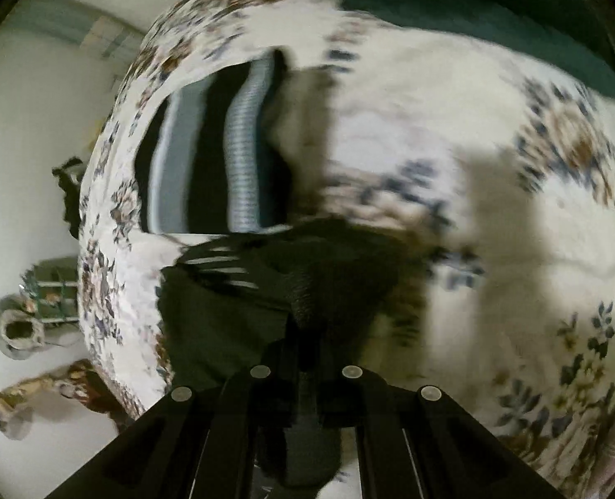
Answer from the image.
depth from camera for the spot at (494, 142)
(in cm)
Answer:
Looks like 19.0 cm.
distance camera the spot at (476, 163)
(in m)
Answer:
That's 0.200 m.
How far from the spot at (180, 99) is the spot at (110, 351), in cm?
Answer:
The distance is about 70.6 cm.
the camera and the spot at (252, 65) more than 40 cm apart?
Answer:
no
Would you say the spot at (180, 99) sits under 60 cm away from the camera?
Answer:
yes
